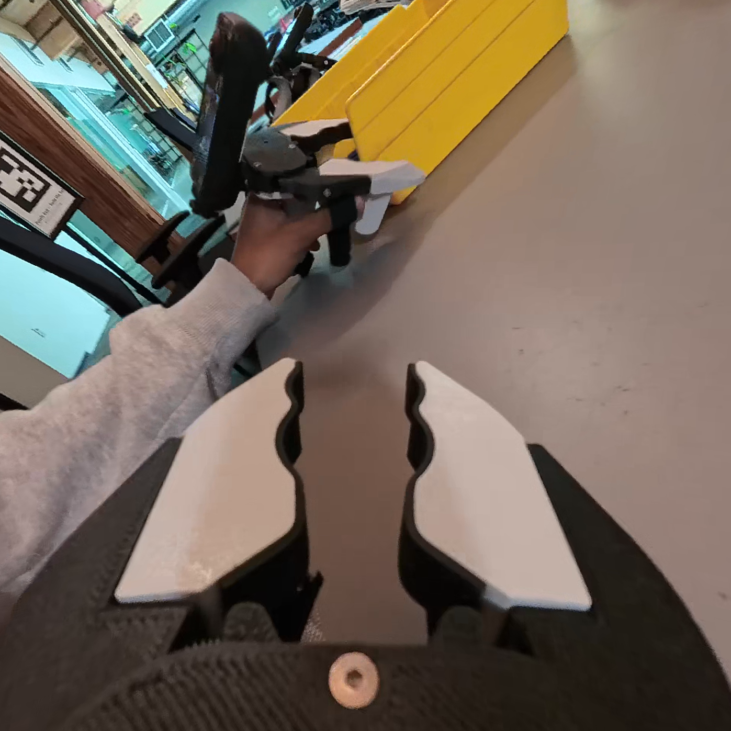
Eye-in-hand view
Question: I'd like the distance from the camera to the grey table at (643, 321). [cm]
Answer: About 19.6 cm

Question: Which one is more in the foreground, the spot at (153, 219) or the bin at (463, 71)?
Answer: The bin at (463, 71)

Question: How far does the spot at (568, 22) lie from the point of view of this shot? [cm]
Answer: About 45.9 cm

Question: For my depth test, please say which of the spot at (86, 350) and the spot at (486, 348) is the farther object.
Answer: The spot at (86, 350)

